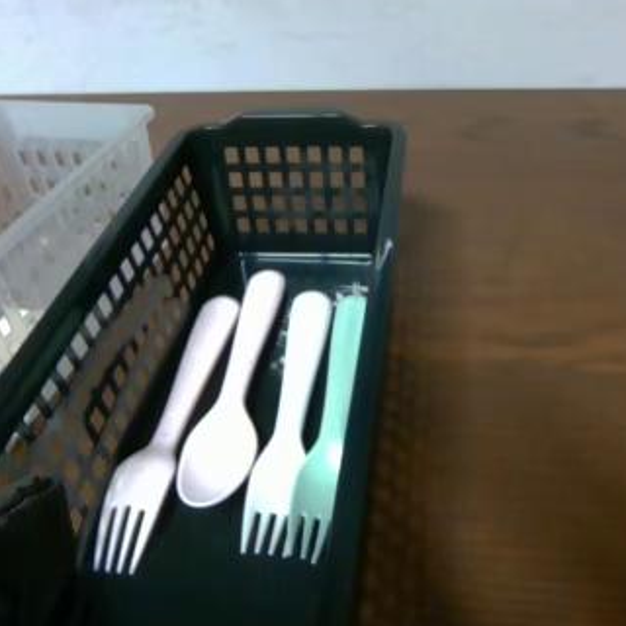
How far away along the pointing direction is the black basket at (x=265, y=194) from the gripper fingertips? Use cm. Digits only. 29.6
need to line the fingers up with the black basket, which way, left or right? left
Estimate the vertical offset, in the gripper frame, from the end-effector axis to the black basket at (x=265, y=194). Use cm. 2.7 down
